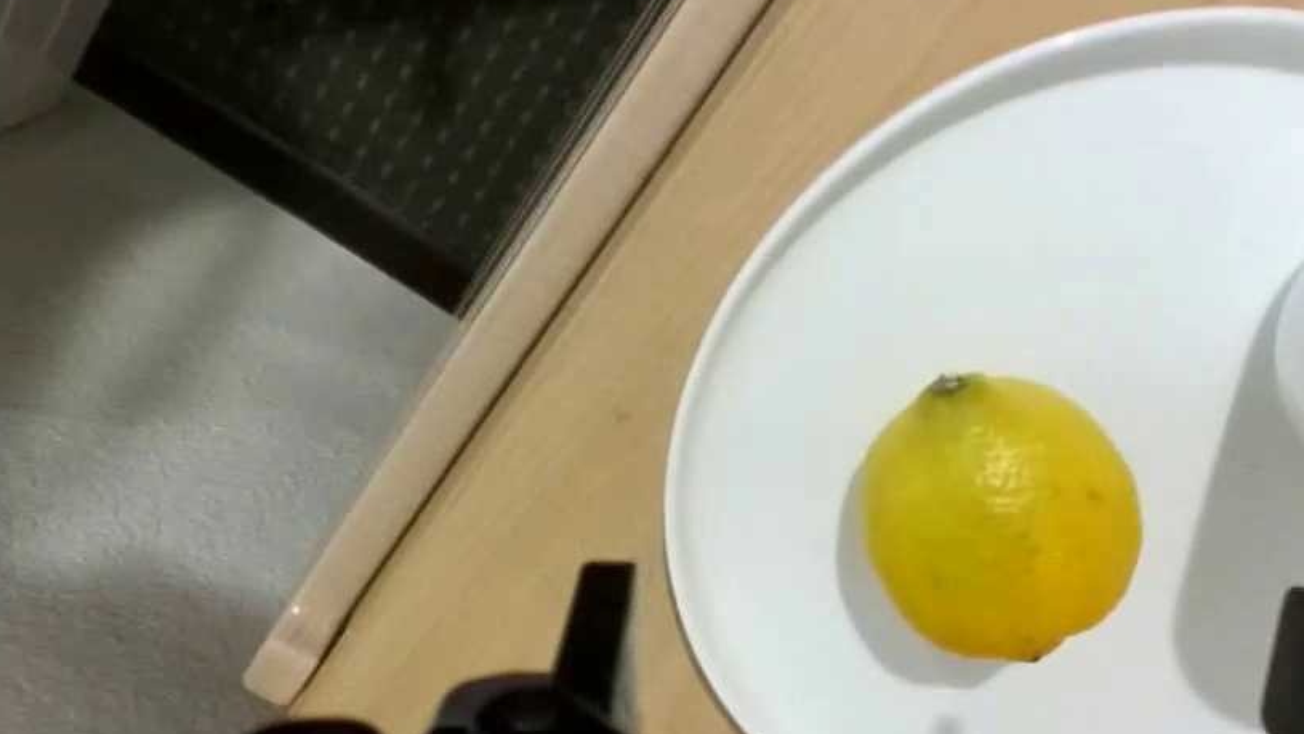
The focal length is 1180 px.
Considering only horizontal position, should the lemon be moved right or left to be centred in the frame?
Left.

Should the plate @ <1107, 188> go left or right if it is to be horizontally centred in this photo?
Left.

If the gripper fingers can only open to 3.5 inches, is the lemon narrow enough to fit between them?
Yep.

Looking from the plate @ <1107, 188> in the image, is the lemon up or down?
Down.

